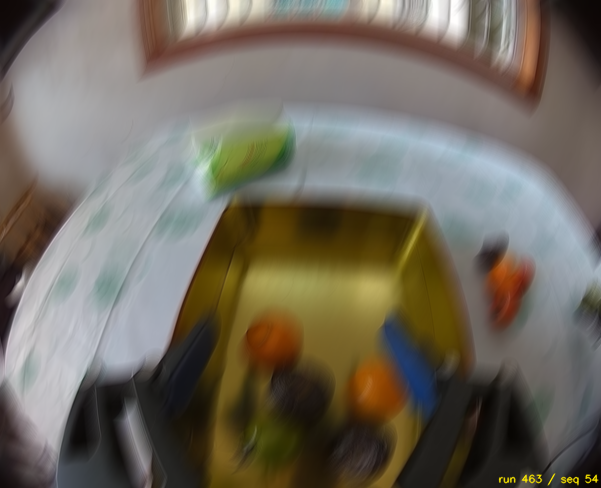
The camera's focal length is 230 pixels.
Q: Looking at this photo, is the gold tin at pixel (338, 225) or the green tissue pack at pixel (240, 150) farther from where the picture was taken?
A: The green tissue pack.
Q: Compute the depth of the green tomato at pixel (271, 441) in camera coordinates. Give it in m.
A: Estimated at 0.094 m.
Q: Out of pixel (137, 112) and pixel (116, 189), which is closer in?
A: It looks like pixel (116, 189) is nearer.
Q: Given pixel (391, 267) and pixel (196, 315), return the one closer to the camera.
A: That's pixel (196, 315).
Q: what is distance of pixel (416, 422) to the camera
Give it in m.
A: It's about 0.116 m away.
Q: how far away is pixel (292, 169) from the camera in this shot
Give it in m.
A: It's about 0.316 m away.
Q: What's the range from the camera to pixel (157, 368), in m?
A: Roughly 0.066 m.
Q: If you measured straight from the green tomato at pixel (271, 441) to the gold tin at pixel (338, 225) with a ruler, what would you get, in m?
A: The distance is about 0.179 m.
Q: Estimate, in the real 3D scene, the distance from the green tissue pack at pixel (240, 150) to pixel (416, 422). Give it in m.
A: Just about 0.335 m.
